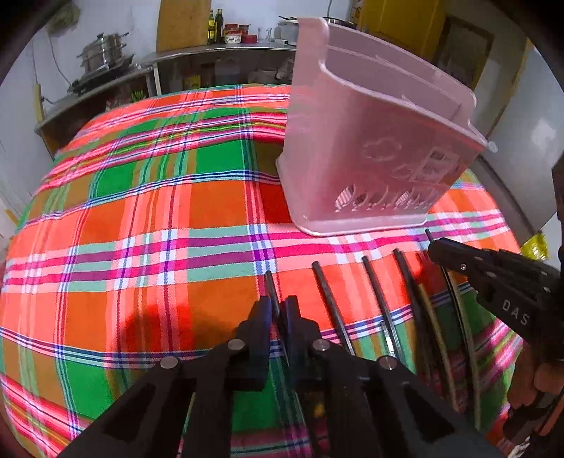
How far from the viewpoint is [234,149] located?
0.190 meters

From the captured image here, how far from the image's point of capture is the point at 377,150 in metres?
0.101

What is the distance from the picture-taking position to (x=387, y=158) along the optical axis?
0.107 metres

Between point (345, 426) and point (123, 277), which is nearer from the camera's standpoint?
point (345, 426)

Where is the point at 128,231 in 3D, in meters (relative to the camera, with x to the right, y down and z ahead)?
(-0.118, -0.012, 0.139)

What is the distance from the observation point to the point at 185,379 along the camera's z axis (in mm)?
61

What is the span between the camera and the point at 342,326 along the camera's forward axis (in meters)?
0.125

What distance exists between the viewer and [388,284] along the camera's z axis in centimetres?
14.5

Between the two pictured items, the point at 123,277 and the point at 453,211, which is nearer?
the point at 123,277

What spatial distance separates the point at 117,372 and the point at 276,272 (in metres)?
0.128

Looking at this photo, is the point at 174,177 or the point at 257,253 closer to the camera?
the point at 257,253

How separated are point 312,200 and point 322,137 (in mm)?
46

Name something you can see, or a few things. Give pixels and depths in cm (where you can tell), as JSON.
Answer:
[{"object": "steel pot", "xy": [104, 53]}, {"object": "pink plastic utensil holder", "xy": [370, 158], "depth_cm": 10.6}, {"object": "plaid tablecloth", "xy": [158, 211], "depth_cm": 15.0}]

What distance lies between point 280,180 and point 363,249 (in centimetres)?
9.3

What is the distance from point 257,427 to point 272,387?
0.027 m

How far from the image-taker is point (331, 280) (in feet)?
0.464

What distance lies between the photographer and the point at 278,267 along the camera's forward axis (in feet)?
0.464

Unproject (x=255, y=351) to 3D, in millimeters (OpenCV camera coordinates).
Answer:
(-10, 42, 79)
